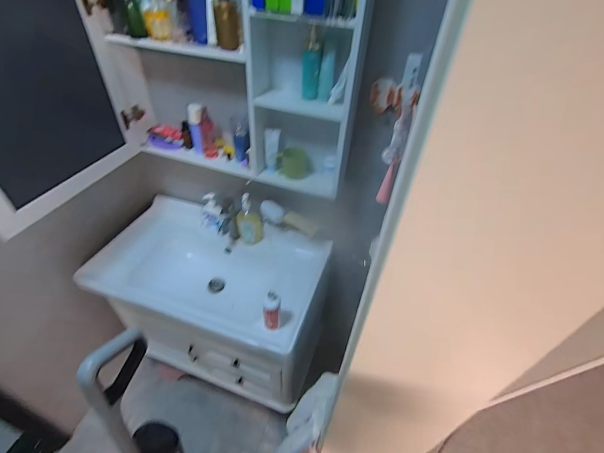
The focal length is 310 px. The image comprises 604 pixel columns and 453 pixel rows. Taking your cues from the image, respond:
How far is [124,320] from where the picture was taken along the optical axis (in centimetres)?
129.4

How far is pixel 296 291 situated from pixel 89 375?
33.01 inches

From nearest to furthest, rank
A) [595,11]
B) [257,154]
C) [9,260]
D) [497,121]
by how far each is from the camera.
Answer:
[595,11], [497,121], [257,154], [9,260]

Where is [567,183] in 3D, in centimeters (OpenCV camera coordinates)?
(42.3, -6.9, 49.3)

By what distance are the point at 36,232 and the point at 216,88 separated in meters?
0.863

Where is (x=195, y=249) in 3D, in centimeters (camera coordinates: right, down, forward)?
(-45.2, 9.8, 131.2)

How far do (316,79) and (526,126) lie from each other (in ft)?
1.669

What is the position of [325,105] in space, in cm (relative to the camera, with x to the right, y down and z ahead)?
(6.6, -34.0, 87.0)

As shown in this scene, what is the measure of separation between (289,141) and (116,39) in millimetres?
578

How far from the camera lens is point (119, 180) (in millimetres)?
1394

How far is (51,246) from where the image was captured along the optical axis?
1248 mm

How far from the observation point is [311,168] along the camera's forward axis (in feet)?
3.460

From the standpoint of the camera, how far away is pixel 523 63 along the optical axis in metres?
0.572

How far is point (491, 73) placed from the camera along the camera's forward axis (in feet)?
2.026

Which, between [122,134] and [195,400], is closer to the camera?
[122,134]

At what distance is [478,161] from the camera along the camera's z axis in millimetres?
641

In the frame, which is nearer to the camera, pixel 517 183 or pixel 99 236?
pixel 517 183

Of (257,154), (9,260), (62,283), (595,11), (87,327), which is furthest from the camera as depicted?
(87,327)

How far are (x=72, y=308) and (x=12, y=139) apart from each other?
1.002 m

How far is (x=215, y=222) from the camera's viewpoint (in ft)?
4.407

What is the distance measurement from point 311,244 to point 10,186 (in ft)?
3.025

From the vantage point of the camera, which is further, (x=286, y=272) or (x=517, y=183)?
(x=286, y=272)

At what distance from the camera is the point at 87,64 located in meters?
0.873
